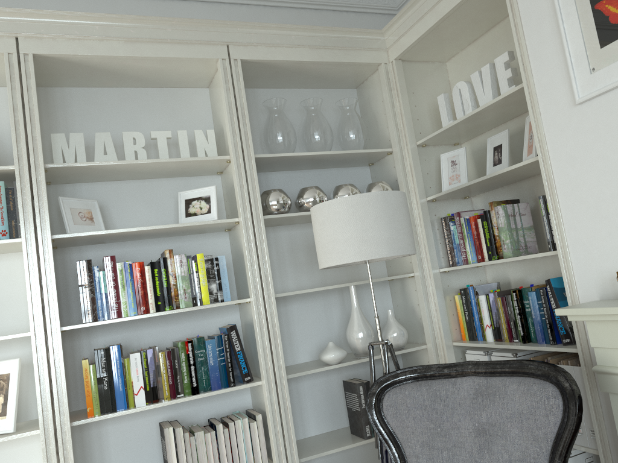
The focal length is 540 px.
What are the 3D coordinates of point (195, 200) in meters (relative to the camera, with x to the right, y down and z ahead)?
(-0.58, -0.16, 2.74)

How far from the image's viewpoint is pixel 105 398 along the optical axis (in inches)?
93.4

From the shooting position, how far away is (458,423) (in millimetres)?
1936

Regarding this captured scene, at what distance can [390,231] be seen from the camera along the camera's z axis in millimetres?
2163

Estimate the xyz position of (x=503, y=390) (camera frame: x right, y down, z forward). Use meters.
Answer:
(0.69, 0.56, 1.89)

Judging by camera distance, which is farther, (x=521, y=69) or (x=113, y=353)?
(x=113, y=353)

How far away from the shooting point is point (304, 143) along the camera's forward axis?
10.2ft

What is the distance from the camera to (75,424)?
7.51ft

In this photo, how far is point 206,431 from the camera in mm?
2562

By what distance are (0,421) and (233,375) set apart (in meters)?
1.00

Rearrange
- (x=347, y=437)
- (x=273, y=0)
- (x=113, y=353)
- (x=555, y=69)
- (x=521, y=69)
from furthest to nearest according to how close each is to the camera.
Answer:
(x=273, y=0) > (x=347, y=437) > (x=113, y=353) > (x=521, y=69) > (x=555, y=69)

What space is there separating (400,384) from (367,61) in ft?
6.13

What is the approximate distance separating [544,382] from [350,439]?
4.32 ft

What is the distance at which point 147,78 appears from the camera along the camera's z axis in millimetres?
2861

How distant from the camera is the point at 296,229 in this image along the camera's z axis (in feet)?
10.4

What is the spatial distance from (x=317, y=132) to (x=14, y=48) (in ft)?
5.07

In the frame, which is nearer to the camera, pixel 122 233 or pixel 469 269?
pixel 122 233

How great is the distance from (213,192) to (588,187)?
170 cm

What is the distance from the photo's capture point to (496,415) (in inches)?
73.7

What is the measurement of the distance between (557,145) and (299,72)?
5.01 feet

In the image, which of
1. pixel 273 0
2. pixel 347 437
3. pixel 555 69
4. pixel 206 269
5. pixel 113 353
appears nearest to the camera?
pixel 555 69

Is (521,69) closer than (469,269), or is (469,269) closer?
(521,69)

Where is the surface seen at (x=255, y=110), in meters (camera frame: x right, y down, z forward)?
(-0.32, -0.72, 3.20)
